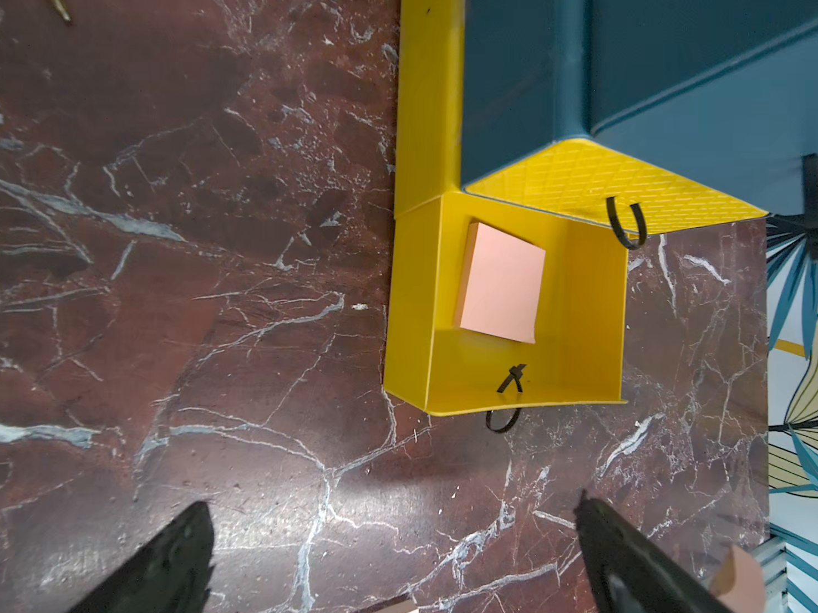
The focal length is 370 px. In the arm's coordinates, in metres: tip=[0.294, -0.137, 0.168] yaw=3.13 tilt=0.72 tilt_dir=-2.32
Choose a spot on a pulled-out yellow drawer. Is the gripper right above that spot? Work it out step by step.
Pulled-out yellow drawer: pixel (411, 295)
Where the gripper would land: (267, 404)
Offset right in the image ≈ 0.078 m
Offset up in the image ≈ 0.062 m
Image right, in the arm's axes = (cos(yaw), sin(yaw)) = (cos(3.13), sin(3.13)) = (-1.000, 0.012)
Image up, in the arm's axes = (-sin(yaw), cos(yaw)) = (-0.012, -1.000)
Move = offset right × image right + offset up × image up = 0.078 × (-1.000, 0.012) + 0.062 × (-0.012, -1.000) = (-0.079, -0.061) m
New position = tip + move = (0.294, -0.137) + (-0.079, -0.061) = (0.215, -0.198) m
Distance to move = √((-0.079)² + (-0.061)²) = 0.100 m
Lined up (within 0.02 m)? 0.100 ≥ 0.02, so no
